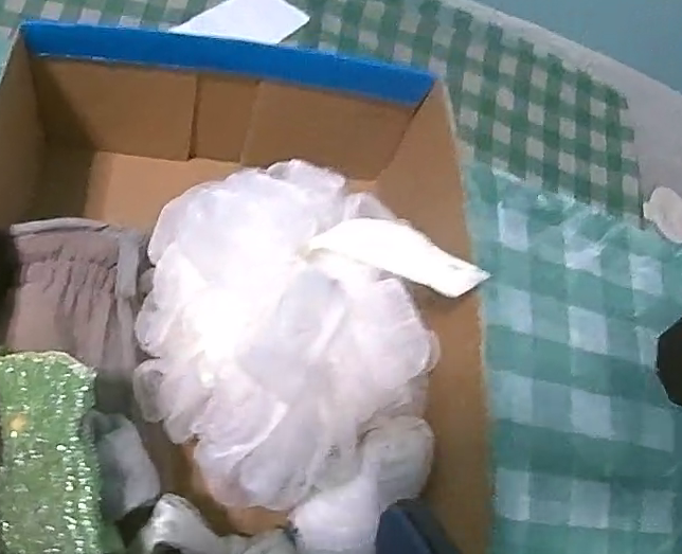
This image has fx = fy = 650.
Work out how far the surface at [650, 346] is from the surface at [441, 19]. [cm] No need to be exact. approx 71 centimeters
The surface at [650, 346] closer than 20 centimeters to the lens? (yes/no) No
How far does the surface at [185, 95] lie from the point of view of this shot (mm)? 343 millimeters, roughly.
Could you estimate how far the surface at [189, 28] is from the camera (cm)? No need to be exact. I'd estimate 88 centimeters.
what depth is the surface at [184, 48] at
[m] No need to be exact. Looks like 0.31 meters.
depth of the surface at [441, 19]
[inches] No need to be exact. Its depth is about 39 inches.
